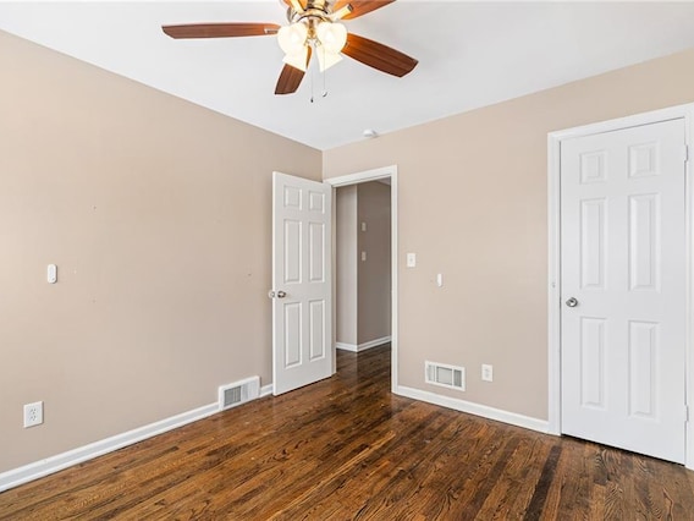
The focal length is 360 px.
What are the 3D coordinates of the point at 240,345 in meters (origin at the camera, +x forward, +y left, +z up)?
(3.12, 0.94, -0.74)

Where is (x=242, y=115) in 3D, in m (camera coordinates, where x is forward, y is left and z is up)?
(3.04, 0.89, 1.23)

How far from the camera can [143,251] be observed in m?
2.49

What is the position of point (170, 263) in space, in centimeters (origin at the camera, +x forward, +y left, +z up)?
(263, 132, -2)

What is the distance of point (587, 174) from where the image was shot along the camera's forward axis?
2522 millimetres

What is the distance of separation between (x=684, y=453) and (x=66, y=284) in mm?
3812

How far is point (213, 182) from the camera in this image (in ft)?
9.61

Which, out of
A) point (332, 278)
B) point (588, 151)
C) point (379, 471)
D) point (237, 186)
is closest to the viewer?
point (379, 471)

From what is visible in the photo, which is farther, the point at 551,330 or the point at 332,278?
the point at 332,278

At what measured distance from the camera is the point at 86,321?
2.20 meters

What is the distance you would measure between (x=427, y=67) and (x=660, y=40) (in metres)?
1.27

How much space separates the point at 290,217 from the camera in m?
3.43

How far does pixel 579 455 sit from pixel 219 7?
328cm

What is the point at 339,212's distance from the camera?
509cm

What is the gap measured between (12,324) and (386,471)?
2.26 metres

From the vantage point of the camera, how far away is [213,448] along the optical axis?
2366 mm

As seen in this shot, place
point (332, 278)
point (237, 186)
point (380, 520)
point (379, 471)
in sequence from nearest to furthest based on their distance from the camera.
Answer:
point (380, 520), point (379, 471), point (237, 186), point (332, 278)

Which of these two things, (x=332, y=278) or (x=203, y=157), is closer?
(x=203, y=157)

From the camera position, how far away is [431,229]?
3211 mm

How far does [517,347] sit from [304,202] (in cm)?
224

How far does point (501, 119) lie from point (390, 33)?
1.30 meters

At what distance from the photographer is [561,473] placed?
7.02ft

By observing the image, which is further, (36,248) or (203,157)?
(203,157)
